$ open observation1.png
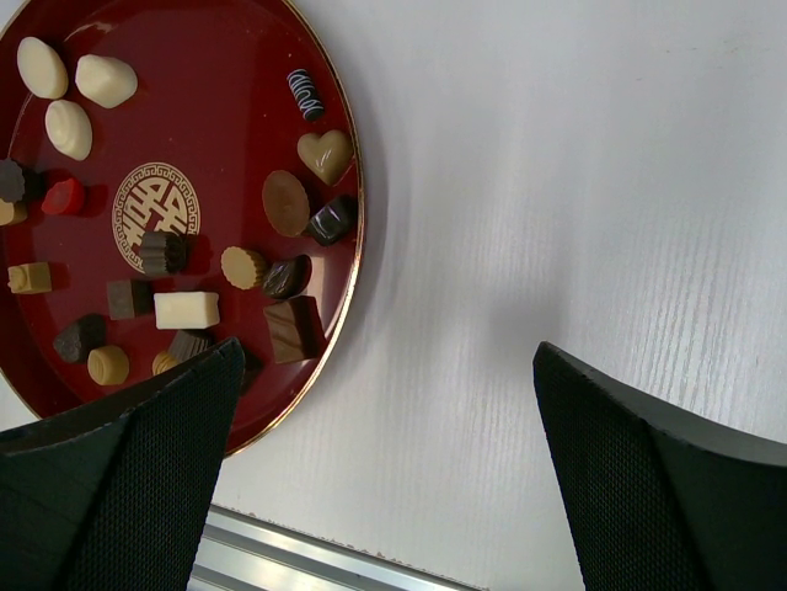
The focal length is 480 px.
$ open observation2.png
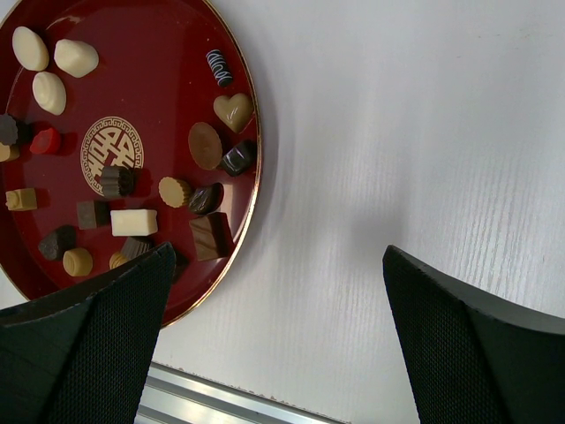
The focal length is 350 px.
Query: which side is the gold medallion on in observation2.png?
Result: left
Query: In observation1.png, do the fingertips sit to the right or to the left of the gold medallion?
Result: right
